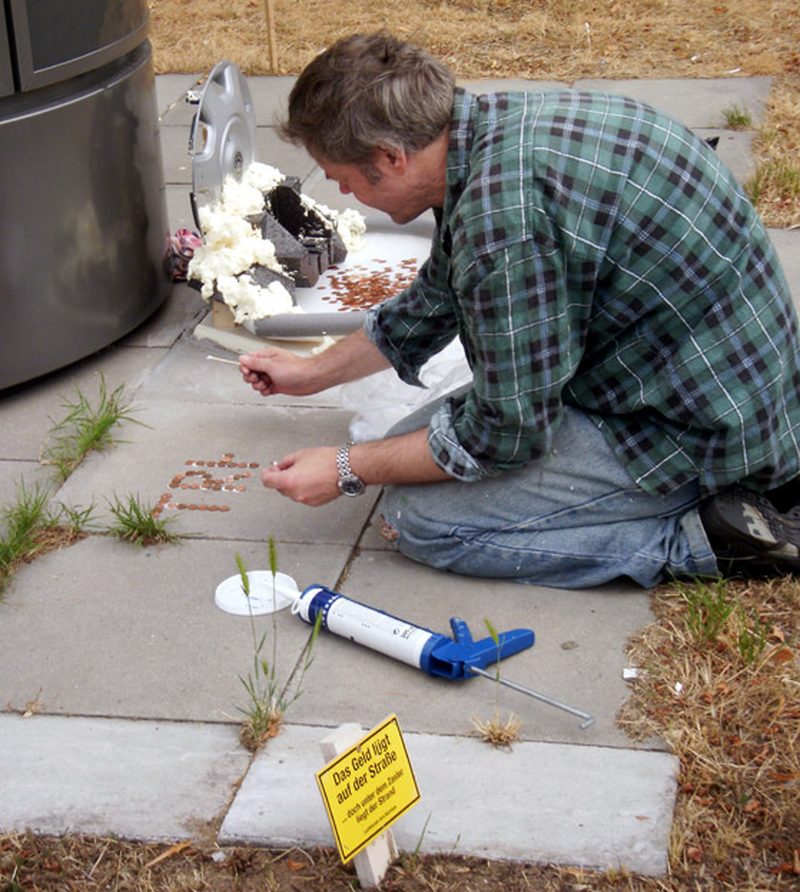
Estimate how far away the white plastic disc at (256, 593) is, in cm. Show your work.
Edge pixels: (214, 597), (298, 588)
Actual size ≈ 20.1 cm
Size in pixels = sqrt((298 - 214)^2 + (597 - 588)^2) = 84 px
Focal length ≈ 1180 px
Distance = focal length * actual size / size in pixels = 1180 * 20.1 / 84 = 282.4 cm
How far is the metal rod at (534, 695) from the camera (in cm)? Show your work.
Edge pixels: (474, 667), (590, 726)
Actual size ≈ 25.7 cm
Size in pixels = sqrt((590 - 474)^2 + (726 - 667)^2) = 130 px
Distance = focal length * actual size / size in pixels = 1180 * 25.7 / 130 = 233.3 cm
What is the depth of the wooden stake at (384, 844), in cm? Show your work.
Edge pixels: (335, 728), (379, 886)
Actual size ≈ 26.9 cm
Size in pixels = sqrt((379 - 335)^2 + (886 - 728)^2) = 164 px
Distance = focal length * actual size / size in pixels = 1180 * 26.9 / 164 = 193.5 cm
